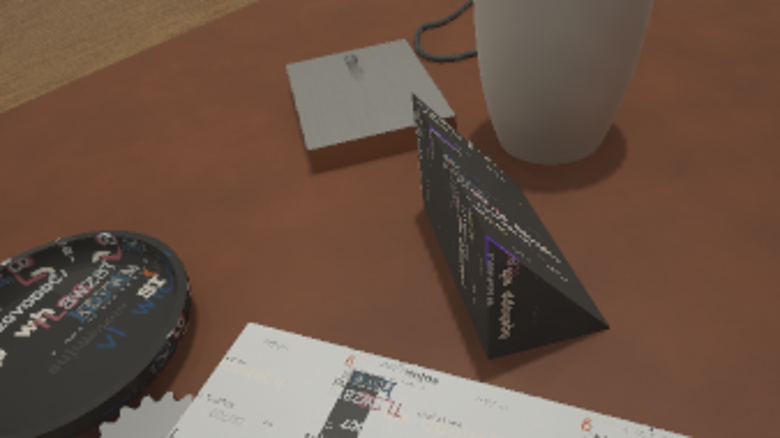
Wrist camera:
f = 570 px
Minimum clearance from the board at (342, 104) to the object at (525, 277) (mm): 58
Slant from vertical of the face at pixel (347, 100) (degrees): 90
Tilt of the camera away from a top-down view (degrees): 50
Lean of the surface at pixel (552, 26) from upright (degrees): 1
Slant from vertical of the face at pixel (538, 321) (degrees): 0
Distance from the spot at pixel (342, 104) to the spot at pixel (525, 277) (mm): 218
